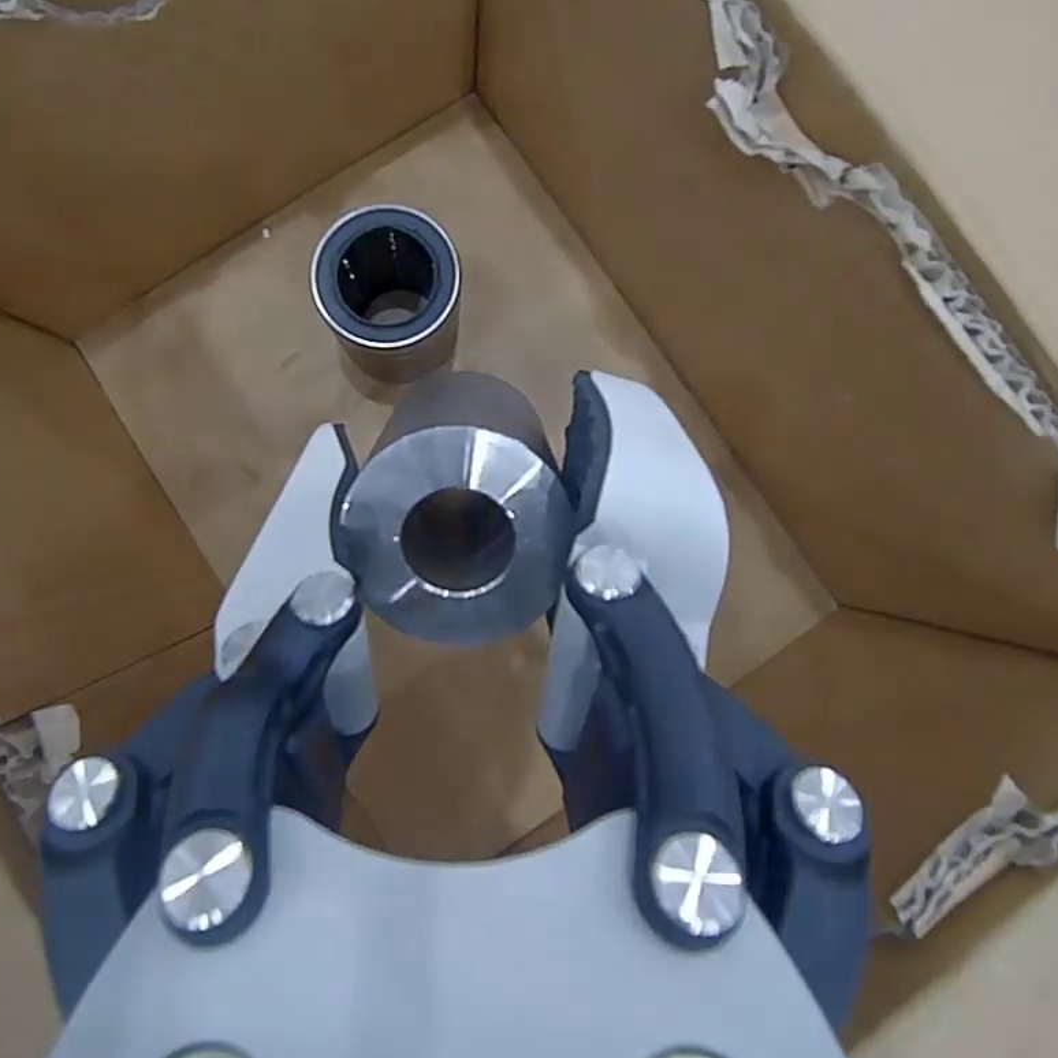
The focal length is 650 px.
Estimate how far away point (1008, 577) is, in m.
0.172
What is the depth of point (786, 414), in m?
0.229
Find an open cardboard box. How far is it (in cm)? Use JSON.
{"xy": [40, 78], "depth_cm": 16.7}
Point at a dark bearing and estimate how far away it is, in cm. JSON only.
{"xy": [383, 289], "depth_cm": 26.6}
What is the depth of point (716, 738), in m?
0.071
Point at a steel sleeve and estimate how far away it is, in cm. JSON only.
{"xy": [461, 543], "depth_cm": 10.3}
